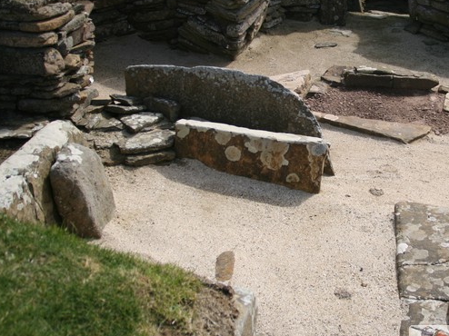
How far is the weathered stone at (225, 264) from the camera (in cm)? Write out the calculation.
Opposite edges: (227, 250), (222, 282)
Actual span ≈ 26.8 cm
Span in the image = √((227 - 222)² + (282 - 250)²) = 32 px
Focal length ≈ 660 px
Depth = focal length · actual span / span in the image = 660 · 26.8 / 32 = 552.8 cm
